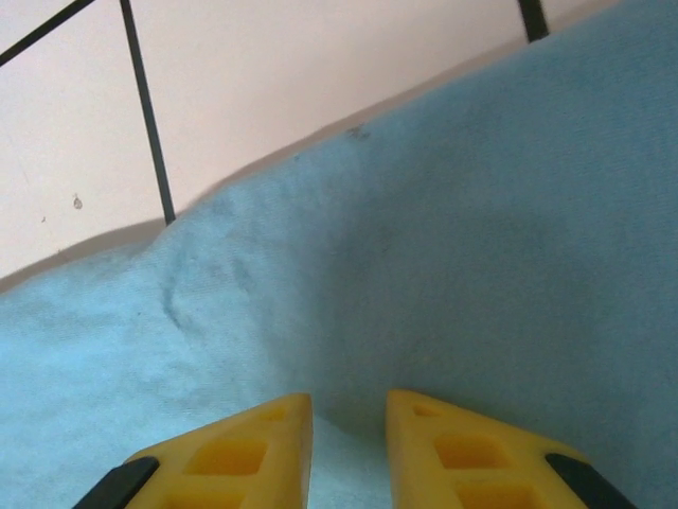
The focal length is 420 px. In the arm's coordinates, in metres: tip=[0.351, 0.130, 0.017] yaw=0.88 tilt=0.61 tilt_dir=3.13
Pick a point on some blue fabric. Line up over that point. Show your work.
Blue fabric: pixel (471, 253)
Spot straight below the gripper: (356, 406)
Error right in the image ≈ 0.026 m
Error up in the image ≈ 0.034 m
Image right, in the arm's axes = (cos(yaw), sin(yaw)) = (cos(0.88), sin(0.88)) = (0.637, 0.771)
Image up, in the arm's axes = (-sin(yaw), cos(yaw)) = (-0.771, 0.637)
Move = error right × image right + error up × image up = 0.026 × (0.637, 0.771) + 0.034 × (-0.771, 0.637) = (-0.010, 0.042) m
New position = tip + move = (0.351, 0.130) + (-0.010, 0.042) = (0.341, 0.172) m
Length of the move = √((-0.010)² + 0.042²) = 0.043 m
Lined up before the move (within 0.02 m)? 0.043 ≥ 0.02, so no
